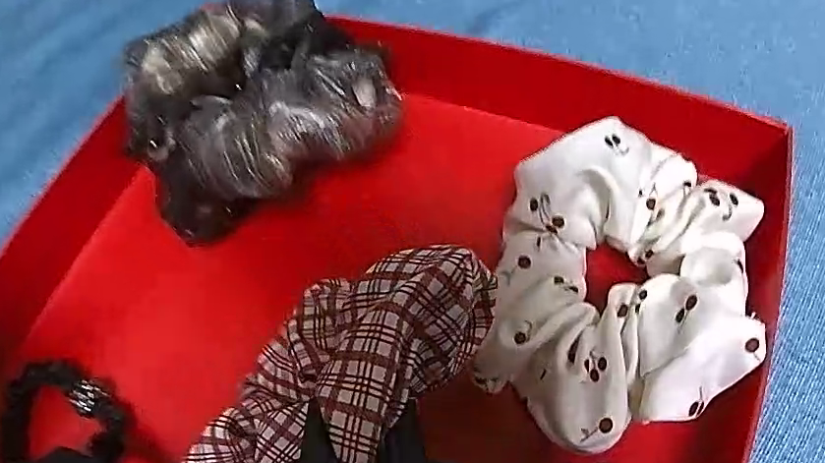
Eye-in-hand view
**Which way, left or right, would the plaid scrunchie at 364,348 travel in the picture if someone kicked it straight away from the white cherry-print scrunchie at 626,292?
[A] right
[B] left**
[B]

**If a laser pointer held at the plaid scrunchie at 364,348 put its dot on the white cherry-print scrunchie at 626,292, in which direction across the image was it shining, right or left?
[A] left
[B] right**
[B]

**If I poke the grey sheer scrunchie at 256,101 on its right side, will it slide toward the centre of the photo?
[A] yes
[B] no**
[B]

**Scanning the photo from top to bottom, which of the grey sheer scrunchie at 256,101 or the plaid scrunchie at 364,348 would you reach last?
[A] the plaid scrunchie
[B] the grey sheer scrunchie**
[A]

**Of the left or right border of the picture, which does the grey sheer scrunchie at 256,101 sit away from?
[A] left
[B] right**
[B]

